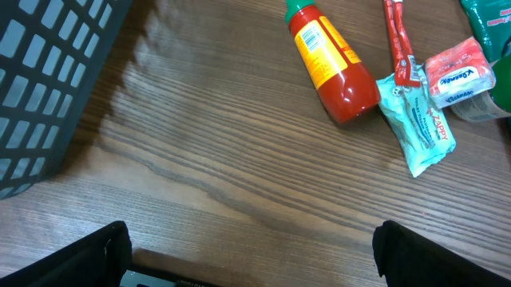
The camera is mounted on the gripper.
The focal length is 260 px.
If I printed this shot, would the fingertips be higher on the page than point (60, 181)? no
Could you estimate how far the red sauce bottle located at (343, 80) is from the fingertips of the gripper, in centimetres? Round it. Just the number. 24
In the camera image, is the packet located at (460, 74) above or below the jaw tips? above
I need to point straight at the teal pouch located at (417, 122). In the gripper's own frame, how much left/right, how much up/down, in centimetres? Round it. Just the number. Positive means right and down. [19, 4]
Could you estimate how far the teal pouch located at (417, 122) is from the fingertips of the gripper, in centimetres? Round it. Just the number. 29
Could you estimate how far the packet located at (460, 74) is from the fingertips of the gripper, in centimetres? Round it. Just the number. 31
